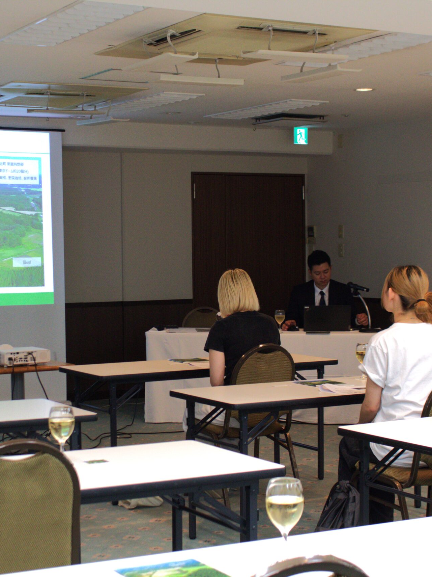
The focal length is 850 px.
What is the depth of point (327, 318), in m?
7.199
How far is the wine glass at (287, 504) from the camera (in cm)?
162.0
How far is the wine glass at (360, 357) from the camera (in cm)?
448.0
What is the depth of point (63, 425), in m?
2.648
